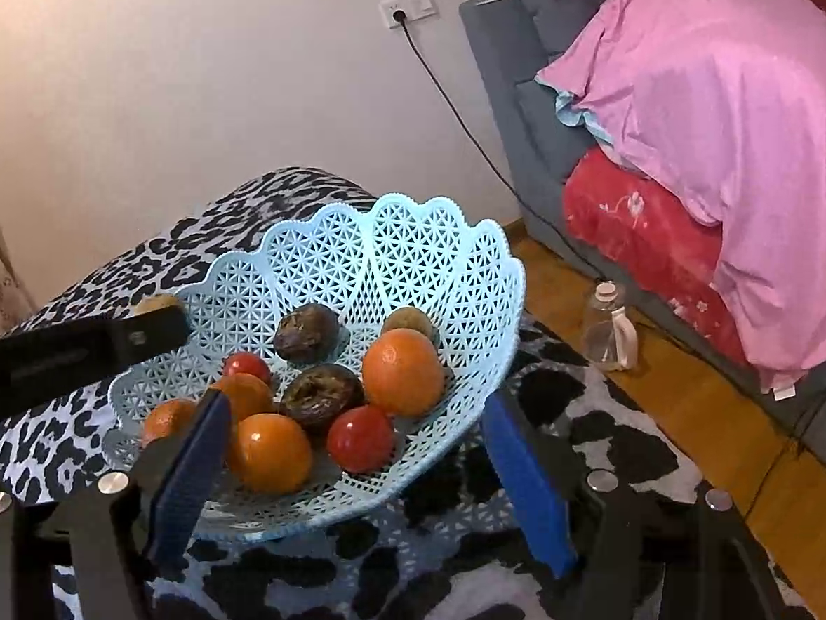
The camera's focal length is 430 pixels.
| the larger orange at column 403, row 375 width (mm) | 35 |
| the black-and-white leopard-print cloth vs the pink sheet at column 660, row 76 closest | black-and-white leopard-print cloth |
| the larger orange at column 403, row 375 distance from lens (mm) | 174 |
